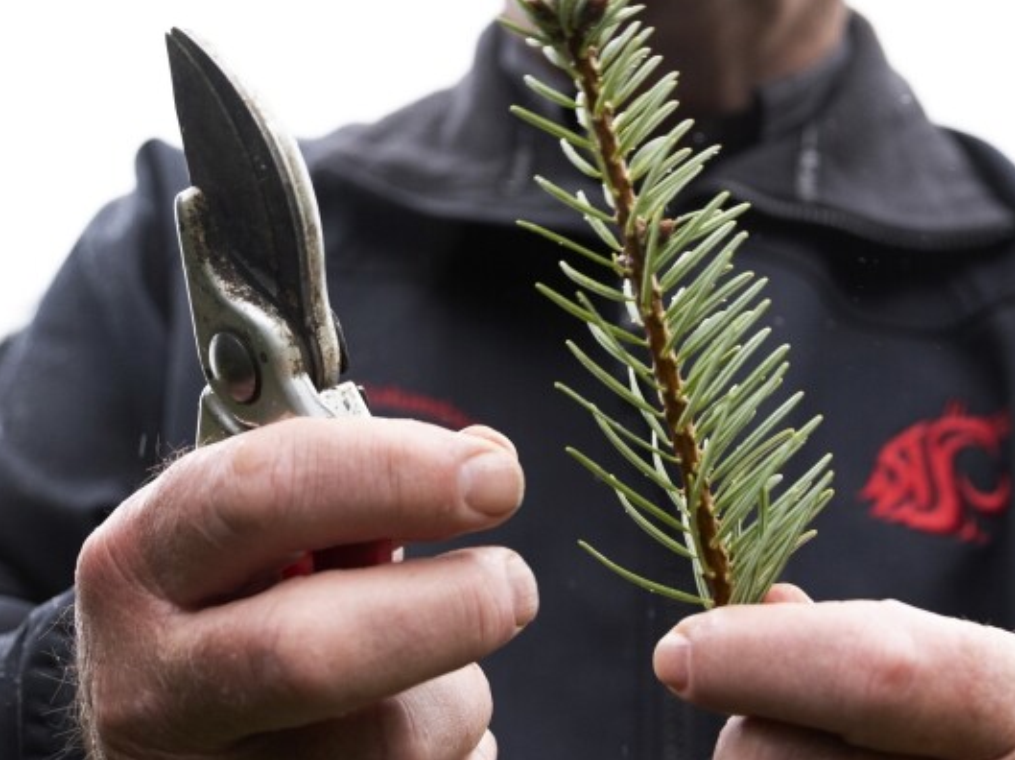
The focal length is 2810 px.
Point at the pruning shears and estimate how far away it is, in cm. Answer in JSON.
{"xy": [283, 356], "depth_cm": 58.6}
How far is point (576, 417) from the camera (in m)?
0.90
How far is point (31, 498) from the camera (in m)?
0.85
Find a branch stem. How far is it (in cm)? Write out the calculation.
Position in the image: (651, 321)
Edge pixels: (578, 33), (726, 603)
Size in the image = √((726 − 578)² + (603 − 33)²) = 589 px
Real size ≈ 11.5 cm
Distance from the camera = focal length × real size ÷ size in the image = 2810 × 11.5 ÷ 589 = 54.9 cm
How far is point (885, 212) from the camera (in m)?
0.93
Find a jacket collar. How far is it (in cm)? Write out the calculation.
Position in the image: (781, 175)
Edge pixels: (311, 144), (971, 164)
Size in the image = √((971 − 311)² + (164 − 144)²) = 660 px
Real size ≈ 22.1 cm
Distance from the camera = focal length × real size ÷ size in the image = 2810 × 22.1 ÷ 660 = 94.1 cm
